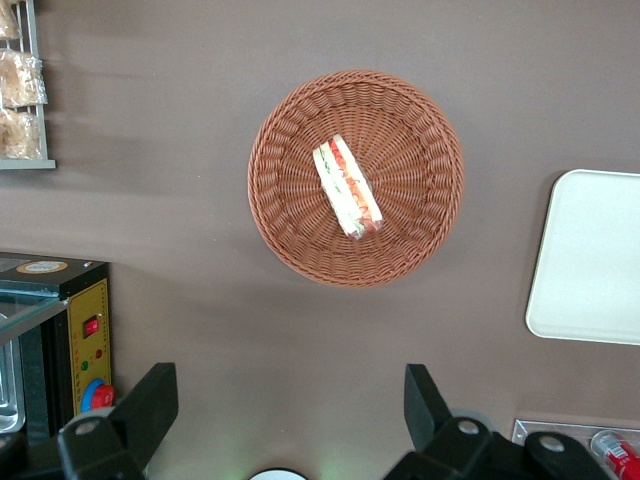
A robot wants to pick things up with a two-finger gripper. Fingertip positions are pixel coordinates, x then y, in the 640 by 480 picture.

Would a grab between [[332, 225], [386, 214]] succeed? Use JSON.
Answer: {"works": true}

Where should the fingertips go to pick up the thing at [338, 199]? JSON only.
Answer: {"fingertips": [[323, 219], [386, 188]]}

